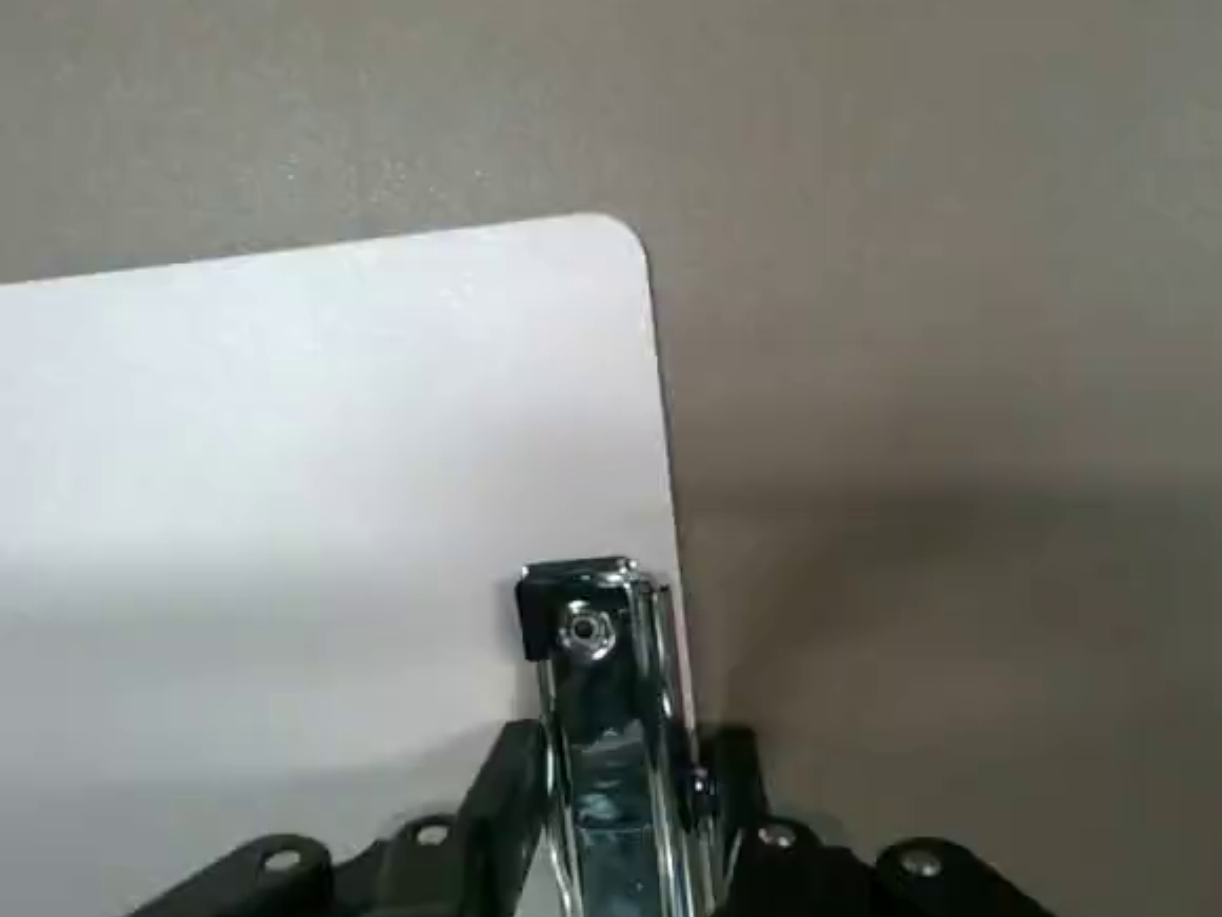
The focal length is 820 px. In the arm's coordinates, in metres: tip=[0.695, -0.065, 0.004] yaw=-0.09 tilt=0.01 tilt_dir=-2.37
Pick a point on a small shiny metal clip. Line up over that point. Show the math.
Small shiny metal clip: pixel (628, 827)
Spot straight below the gripper: (634, 768)
Error right in the picture ≈ 0.000 m
Error up in the picture ≈ -0.003 m
Picture right, in the arm's axes = (cos(yaw), sin(yaw)) = (cos(-0.09), sin(-0.09)) = (0.996, -0.090)
Picture up, in the arm's axes = (-sin(yaw), cos(yaw)) = (0.090, 0.996)
Move = error right × picture right + error up × picture up = 0.000 × (0.996, -0.090) + (-0.003) × (0.090, 0.996) = (0.000, -0.003) m
Goal = tip + move = (0.695, -0.065) + (0.000, -0.003) = (0.695, -0.068) m
Length of the move = √(0.000² + (-0.003)²) = 0.003 m
Already lined up (within 0.02 m)? 0.003 < 0.02, so yes
